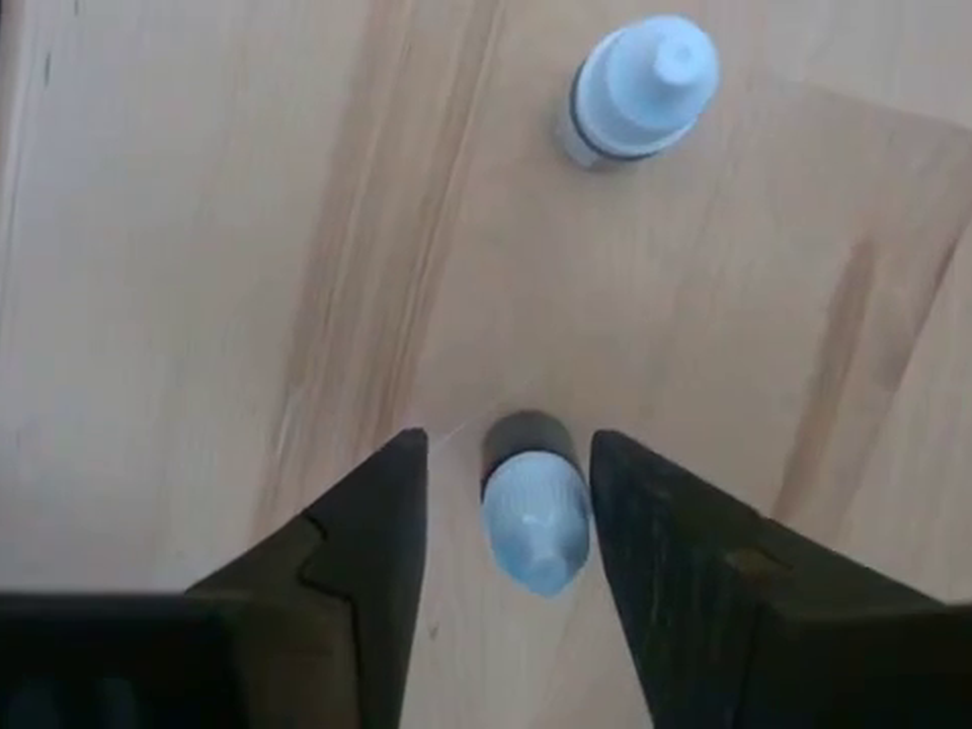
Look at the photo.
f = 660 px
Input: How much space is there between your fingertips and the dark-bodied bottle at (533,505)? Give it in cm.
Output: approx. 1.2cm
